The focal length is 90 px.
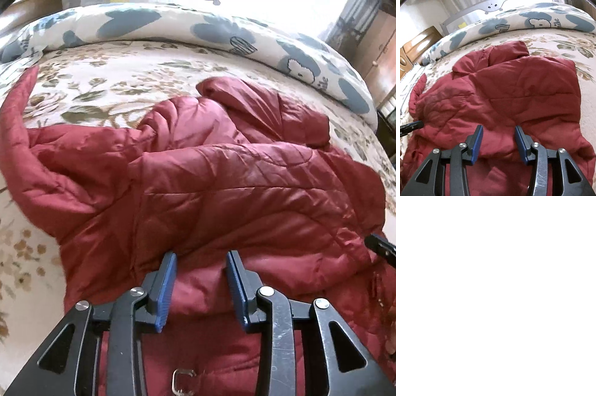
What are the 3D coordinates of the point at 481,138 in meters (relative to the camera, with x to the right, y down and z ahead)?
(-0.019, 0.049, 0.102)

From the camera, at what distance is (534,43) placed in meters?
0.311

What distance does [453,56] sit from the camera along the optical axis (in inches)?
22.55

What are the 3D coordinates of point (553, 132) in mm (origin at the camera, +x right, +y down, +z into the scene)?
(64, 39, 87)

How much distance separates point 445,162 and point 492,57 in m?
0.245

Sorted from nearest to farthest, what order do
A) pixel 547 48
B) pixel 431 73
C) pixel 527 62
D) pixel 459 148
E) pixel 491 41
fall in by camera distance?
pixel 459 148, pixel 527 62, pixel 547 48, pixel 491 41, pixel 431 73

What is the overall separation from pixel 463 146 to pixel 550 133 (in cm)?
9.3

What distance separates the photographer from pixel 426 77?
1.505 ft

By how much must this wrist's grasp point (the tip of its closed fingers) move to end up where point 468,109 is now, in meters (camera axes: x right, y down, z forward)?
(-0.042, -0.027, 0.002)

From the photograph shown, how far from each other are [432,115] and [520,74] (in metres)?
0.178

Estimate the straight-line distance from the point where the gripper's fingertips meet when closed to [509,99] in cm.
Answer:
4.4

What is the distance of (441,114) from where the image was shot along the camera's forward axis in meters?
0.141

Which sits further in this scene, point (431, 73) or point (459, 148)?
point (431, 73)

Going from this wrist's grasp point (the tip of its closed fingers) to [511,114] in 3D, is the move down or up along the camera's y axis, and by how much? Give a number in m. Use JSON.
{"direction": "up", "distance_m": 0.022}

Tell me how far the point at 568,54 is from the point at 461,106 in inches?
13.46

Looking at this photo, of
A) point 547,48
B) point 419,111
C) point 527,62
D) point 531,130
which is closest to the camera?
point 531,130

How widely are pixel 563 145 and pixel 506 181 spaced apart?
0.076 m

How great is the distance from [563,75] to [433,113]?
23.3cm

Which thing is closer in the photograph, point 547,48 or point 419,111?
point 419,111

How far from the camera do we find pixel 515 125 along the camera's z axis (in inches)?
4.54

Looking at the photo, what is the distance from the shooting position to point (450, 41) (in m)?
0.637

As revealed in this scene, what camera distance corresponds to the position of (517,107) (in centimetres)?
12.2

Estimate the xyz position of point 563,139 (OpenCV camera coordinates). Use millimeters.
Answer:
(75, 46, 78)

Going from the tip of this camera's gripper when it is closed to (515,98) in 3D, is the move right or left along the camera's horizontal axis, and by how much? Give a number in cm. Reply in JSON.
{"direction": "right", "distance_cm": 2.4}

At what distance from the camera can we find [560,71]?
11.0 centimetres

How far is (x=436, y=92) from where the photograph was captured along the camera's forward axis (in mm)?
166

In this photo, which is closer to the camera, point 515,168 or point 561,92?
point 515,168
